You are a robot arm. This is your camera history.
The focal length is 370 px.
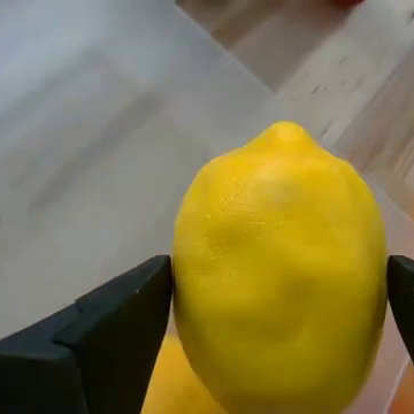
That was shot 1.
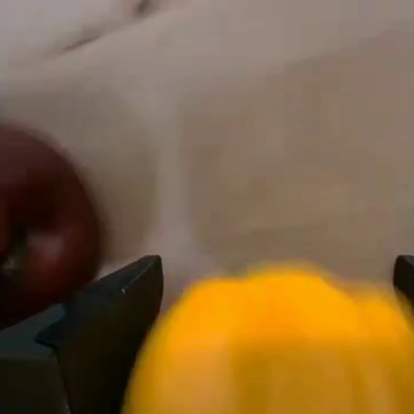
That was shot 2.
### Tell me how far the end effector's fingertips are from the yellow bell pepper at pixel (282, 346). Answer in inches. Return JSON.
{"answer_in": 1.5}

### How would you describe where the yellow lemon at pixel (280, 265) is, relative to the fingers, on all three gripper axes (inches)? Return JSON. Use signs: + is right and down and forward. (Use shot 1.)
{"right_in": -0.1, "down_in": -0.5, "forward_in": -0.7}

